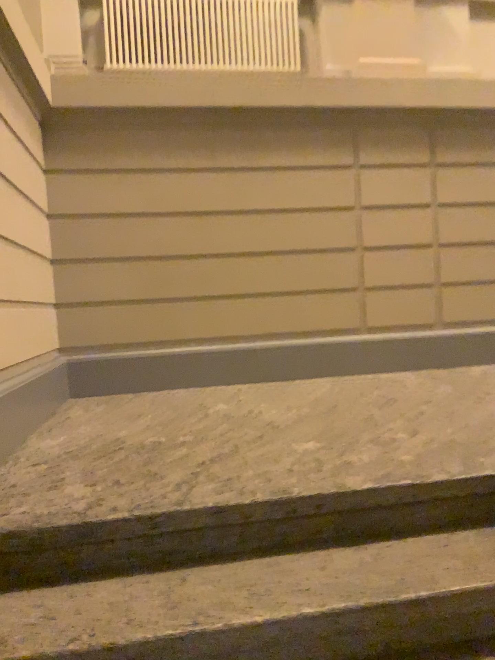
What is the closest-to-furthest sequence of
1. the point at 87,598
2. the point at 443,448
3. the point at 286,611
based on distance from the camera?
the point at 286,611 → the point at 87,598 → the point at 443,448

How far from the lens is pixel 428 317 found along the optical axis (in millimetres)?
4168

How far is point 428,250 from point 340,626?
3.35 meters

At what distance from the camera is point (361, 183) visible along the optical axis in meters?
4.06

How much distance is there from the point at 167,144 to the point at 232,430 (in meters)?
2.30

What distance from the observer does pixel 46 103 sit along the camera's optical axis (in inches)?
142

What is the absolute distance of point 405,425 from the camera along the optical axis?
7.31 ft

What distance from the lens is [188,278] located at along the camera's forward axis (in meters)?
3.89

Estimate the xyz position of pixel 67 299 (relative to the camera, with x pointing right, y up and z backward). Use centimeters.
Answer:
(-122, 16, -376)

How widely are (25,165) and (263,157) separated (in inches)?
66.6

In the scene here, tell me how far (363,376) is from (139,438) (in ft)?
5.82

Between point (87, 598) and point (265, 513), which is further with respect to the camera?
point (265, 513)

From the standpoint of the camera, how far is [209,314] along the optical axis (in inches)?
154

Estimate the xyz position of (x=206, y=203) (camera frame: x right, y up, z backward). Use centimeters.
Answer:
(-28, 84, -389)

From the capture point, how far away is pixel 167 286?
12.7 ft

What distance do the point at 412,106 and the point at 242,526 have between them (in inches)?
139

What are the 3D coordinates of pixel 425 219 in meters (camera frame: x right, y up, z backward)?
(1.35, 0.78, -4.14)

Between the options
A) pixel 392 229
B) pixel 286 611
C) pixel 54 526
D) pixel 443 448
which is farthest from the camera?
pixel 392 229

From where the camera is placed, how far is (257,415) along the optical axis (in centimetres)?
265

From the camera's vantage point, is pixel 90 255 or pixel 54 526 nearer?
pixel 54 526

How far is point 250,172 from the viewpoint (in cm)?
393

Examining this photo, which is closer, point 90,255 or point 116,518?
point 116,518

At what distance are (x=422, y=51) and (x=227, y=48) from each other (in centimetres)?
148
